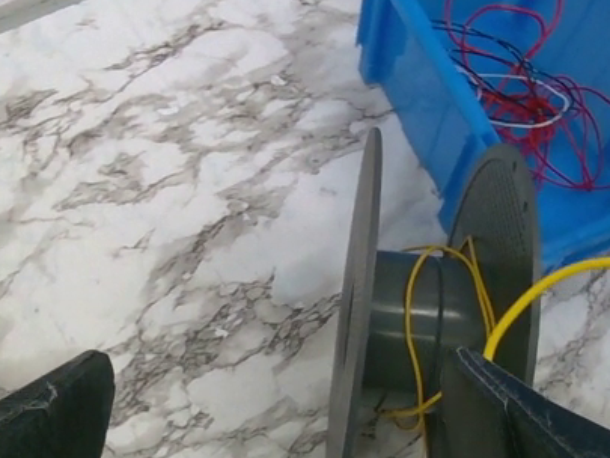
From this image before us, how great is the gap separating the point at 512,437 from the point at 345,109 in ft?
1.40

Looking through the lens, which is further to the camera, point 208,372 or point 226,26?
point 226,26

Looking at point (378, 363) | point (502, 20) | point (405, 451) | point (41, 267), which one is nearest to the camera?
point (378, 363)

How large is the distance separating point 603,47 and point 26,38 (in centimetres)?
43.2

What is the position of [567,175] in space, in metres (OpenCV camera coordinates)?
(0.194, -0.039, 0.483)

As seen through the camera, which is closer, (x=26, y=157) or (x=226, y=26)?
(x=26, y=157)

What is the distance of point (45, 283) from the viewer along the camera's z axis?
1.454 ft

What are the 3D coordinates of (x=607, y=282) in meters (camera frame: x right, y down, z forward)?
(0.213, 0.038, 0.454)

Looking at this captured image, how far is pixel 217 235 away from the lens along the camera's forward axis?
18.17 inches

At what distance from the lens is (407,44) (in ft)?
1.40

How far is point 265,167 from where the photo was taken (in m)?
0.48

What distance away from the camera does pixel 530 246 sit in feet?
0.81

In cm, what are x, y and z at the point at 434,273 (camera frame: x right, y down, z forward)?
(6.1, 2.1, 30.7)

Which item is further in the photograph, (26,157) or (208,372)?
(26,157)

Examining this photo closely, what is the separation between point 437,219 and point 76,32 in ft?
1.05

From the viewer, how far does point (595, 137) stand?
48.6cm

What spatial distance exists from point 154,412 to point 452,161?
0.25 metres

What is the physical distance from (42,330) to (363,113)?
27.9 cm

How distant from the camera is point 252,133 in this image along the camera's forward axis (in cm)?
49.7

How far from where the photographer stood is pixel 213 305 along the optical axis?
0.44 m

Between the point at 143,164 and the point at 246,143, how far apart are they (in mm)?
77

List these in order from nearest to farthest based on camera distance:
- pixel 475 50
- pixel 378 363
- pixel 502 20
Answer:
pixel 378 363 → pixel 475 50 → pixel 502 20

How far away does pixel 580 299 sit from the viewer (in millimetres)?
448
